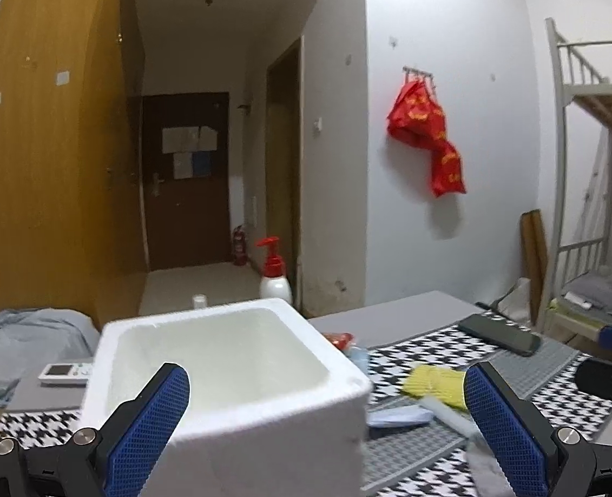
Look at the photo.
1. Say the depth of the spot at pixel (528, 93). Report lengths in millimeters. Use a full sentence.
Measured from the camera, the spot at pixel (528, 93) is 1862 millimeters away.
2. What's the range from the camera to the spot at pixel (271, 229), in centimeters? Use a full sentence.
Measured from the camera, the spot at pixel (271, 229) is 300.9 centimeters away.
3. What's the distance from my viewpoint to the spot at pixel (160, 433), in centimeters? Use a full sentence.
Along the camera's viewing axis, the spot at pixel (160, 433) is 8.2 centimeters out.
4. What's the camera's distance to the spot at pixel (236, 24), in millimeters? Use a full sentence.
The spot at pixel (236, 24) is at a depth of 2709 millimeters.
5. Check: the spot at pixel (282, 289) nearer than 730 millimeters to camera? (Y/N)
Y.
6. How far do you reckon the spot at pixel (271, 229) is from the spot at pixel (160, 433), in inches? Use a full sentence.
The straight-line distance between the spot at pixel (271, 229) and the spot at pixel (160, 433) is 116.0 inches.
